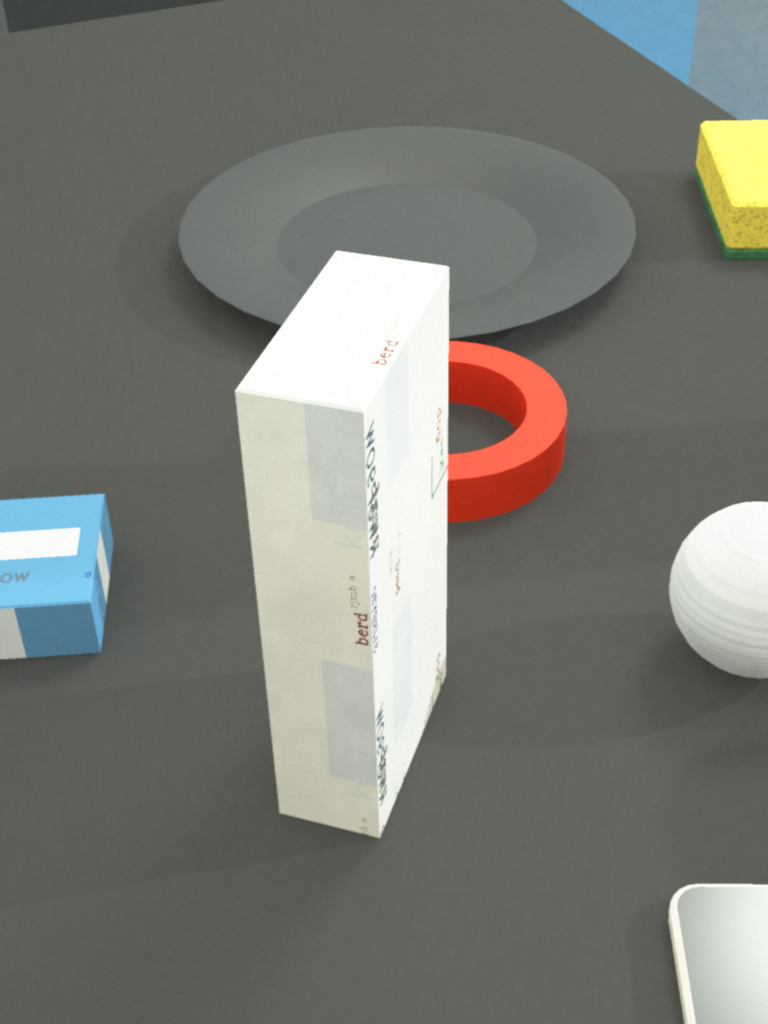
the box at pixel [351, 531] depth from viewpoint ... 40.3 cm.
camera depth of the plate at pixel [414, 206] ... 85.3 cm.
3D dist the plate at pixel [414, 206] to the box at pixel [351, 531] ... 48.9 cm.
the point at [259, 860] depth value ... 48.2 cm.
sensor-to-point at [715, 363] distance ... 71.8 cm.
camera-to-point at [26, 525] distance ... 58.2 cm.
